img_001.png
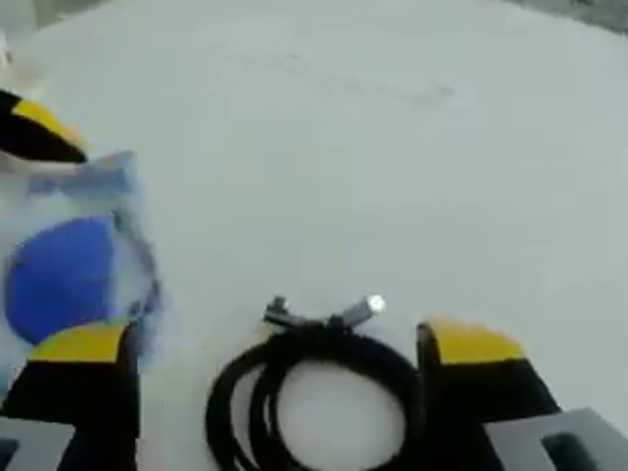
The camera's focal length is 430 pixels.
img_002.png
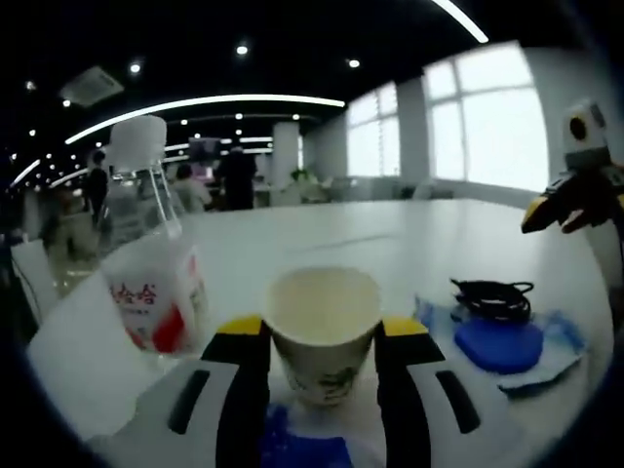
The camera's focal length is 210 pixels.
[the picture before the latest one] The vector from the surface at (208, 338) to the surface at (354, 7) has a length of 671 millimetres.
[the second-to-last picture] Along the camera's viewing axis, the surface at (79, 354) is 93 millimetres out.
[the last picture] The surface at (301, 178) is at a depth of 3390 millimetres.
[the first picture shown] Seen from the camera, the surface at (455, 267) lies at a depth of 277 millimetres.
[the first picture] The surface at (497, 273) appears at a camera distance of 273 millimetres.
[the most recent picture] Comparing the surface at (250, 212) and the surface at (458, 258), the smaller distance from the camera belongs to the surface at (458, 258).
